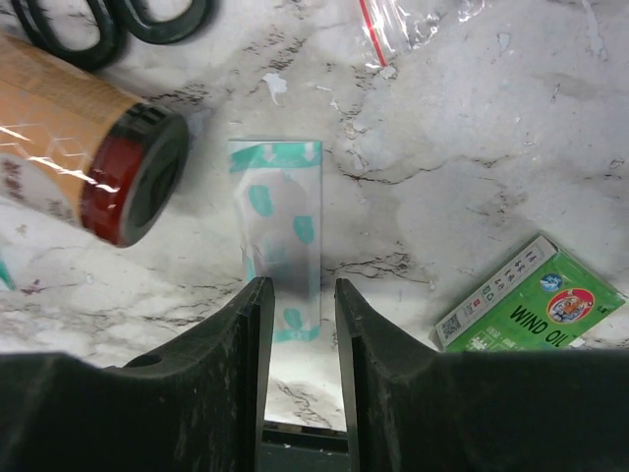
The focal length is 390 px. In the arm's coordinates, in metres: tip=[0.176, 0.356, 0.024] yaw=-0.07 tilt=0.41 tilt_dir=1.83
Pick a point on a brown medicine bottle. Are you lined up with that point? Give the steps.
Brown medicine bottle: at (92, 156)
Going straight down, the gripper lands at: (306, 275)
Gap right in the picture ~ -0.045 m
Gap up in the picture ~ 0.062 m
Picture right, in the arm's axes = (cos(yaw), sin(yaw)) = (cos(-0.07), sin(-0.07)) = (0.998, -0.070)
Picture up, in the arm's axes = (-sin(yaw), cos(yaw)) = (0.070, 0.998)
Move = gap right * picture right + gap up * picture up = -0.045 * (0.998, -0.070) + 0.062 * (0.070, 0.998) = (-0.041, 0.065) m
New position = tip + move = (0.176, 0.356) + (-0.041, 0.065) = (0.135, 0.421) m
Length of the move = sqrt((-0.041)**2 + 0.065**2) = 0.077 m
Lined up (within 0.02 m)? 0.077 >= 0.02, so no
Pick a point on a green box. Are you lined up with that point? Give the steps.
Green box: at (543, 300)
Going straight down, the gripper lands at: (306, 275)
Gap right in the picture ~ 0.084 m
Gap up in the picture ~ 0.007 m (measured parallel to the ground, though from here the point appears below the landing spot)
Picture right, in the arm's axes = (cos(yaw), sin(yaw)) = (cos(-0.07), sin(-0.07)) = (0.998, -0.070)
Picture up, in the arm's axes = (-sin(yaw), cos(yaw)) = (0.070, 0.998)
Move = gap right * picture right + gap up * picture up = 0.084 * (0.998, -0.070) + 0.007 * (0.070, 0.998) = (0.084, 0.001) m
New position = tip + move = (0.176, 0.356) + (0.084, 0.001) = (0.260, 0.357) m
Length of the move = sqrt(0.084**2 + 0.001**2) = 0.084 m
Lined up (within 0.02 m)? 0.084 >= 0.02, so no
